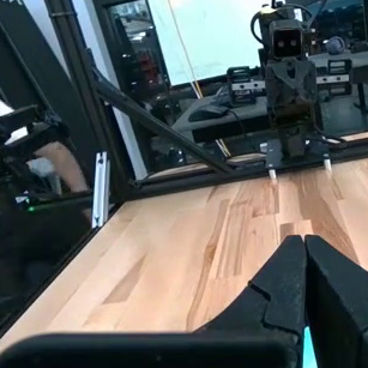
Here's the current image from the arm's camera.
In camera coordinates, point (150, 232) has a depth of 65.1 centimeters.
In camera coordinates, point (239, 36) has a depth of 306.6 centimeters.
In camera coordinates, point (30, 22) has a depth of 310.5 centimeters.
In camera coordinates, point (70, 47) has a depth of 74.5 centimeters.
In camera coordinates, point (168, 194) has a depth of 80.9 centimeters.
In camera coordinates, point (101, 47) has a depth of 357.6 centimeters.
